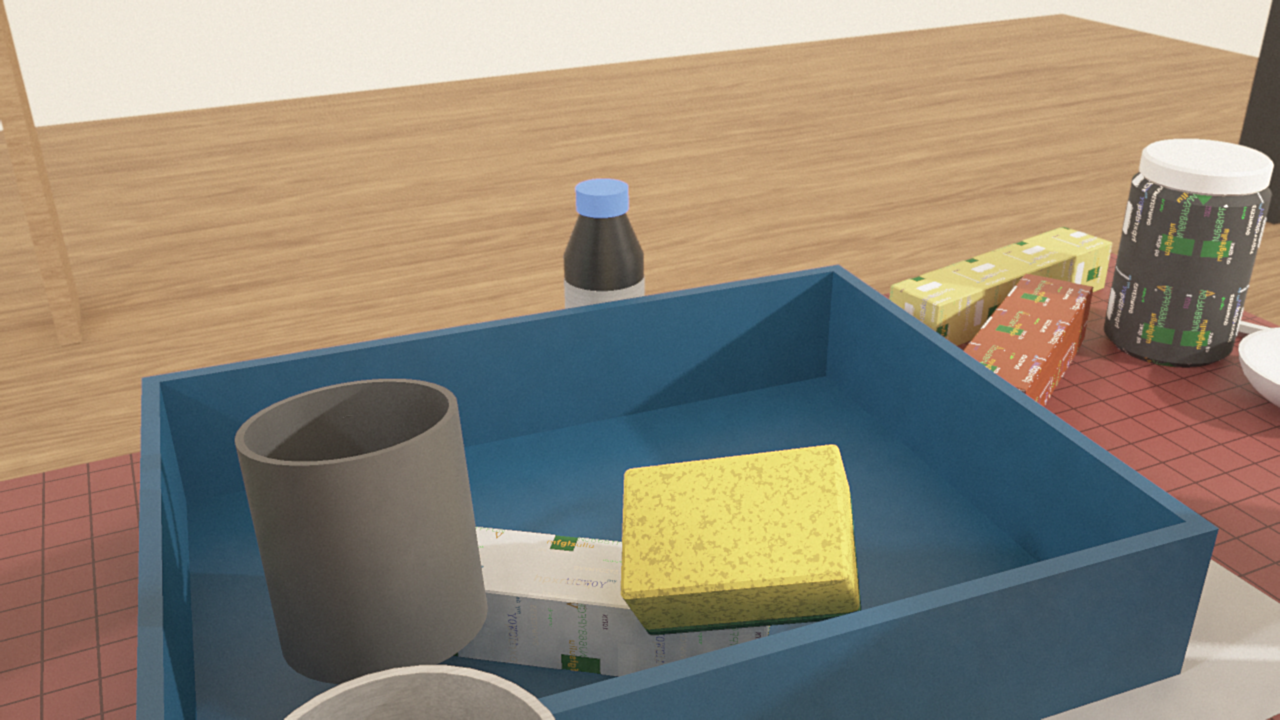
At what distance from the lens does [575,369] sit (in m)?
0.657

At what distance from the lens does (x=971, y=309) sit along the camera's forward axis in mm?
764

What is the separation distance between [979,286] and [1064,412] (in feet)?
0.381

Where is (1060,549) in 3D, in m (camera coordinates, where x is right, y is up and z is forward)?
(0.197, -0.089, 0.535)

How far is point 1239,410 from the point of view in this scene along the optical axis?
2.260 feet

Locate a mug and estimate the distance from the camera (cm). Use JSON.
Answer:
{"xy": [365, 527], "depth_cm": 39.3}

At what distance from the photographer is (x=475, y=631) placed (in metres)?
0.436

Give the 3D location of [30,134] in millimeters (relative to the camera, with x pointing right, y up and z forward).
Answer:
(-1317, 487, 2472)

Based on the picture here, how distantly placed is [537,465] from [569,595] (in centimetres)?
16.9

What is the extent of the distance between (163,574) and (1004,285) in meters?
0.563

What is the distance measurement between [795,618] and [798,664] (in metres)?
0.051

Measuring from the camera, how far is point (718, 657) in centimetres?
38.9

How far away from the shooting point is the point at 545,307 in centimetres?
280.5

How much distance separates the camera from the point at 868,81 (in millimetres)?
4867

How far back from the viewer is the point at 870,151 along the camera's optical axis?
395.3 centimetres

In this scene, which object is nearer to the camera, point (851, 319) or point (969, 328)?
point (851, 319)

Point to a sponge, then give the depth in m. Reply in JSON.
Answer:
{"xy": [739, 542], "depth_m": 0.434}

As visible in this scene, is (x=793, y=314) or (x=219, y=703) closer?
(x=219, y=703)
